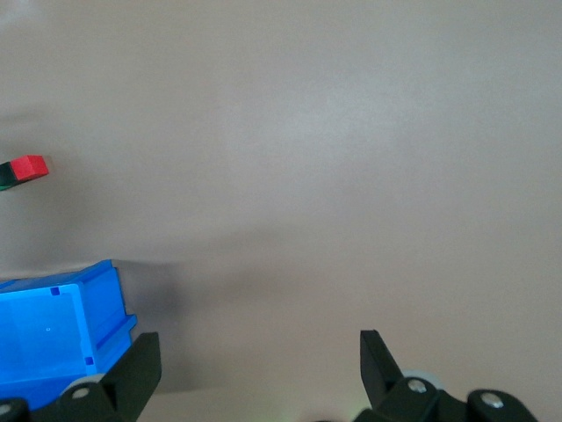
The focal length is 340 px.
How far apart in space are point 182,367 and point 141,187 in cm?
36.9

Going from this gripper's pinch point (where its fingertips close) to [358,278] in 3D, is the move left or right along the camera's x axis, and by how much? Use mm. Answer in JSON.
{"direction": "right", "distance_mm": 155}

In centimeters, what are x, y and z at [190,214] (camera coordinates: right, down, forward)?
(-17.6, 0.3, 64.1)

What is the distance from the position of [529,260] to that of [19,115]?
99.2cm

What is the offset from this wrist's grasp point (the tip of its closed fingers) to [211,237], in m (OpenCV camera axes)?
(-0.126, -0.012, 0.482)

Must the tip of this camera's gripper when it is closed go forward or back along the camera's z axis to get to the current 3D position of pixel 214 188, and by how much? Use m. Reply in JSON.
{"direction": "forward", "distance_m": 0.470}

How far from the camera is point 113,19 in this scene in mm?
599

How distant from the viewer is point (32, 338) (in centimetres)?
66.9

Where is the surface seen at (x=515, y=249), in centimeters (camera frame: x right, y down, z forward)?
(43.7, 6.9, 63.4)

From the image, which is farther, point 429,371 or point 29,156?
point 429,371

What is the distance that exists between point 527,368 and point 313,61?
721 mm

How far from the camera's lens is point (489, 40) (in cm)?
58.7

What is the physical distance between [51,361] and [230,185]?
50.8 centimetres

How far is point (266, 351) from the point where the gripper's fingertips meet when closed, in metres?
0.55

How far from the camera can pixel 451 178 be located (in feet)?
2.04

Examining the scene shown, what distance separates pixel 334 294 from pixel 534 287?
0.38 meters

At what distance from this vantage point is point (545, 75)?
0.59 metres

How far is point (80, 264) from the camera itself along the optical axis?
2.163ft

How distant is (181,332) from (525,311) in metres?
0.67

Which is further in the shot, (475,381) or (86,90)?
(475,381)

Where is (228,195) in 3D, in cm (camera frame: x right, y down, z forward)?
(-10.1, -3.1, 63.5)

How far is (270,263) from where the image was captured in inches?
25.57

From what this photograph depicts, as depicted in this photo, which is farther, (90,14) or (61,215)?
(61,215)

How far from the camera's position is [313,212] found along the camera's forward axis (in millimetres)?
635

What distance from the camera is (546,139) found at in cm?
60.7
